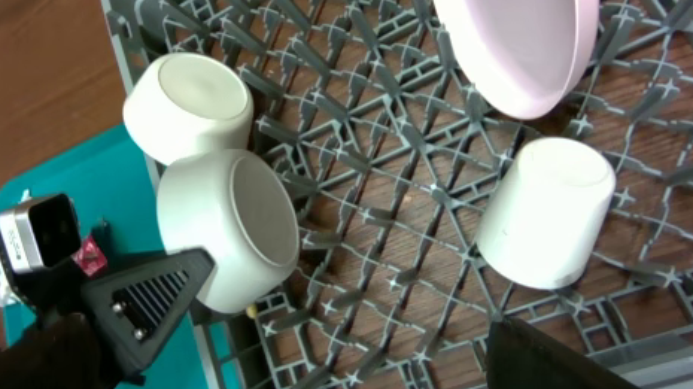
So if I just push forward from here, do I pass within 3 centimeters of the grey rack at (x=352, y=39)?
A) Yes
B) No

B

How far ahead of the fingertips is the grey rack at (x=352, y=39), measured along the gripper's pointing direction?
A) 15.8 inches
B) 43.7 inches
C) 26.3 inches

A

